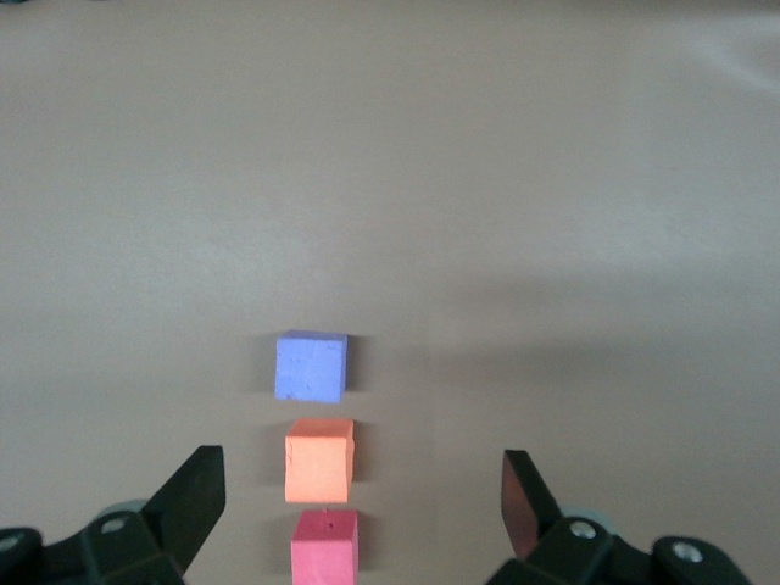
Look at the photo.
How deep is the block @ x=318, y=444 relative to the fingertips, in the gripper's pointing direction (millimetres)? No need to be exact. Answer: About 275 millimeters.
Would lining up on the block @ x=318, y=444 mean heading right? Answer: No
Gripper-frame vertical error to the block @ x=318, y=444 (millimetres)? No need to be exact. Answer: 101 millimeters down.
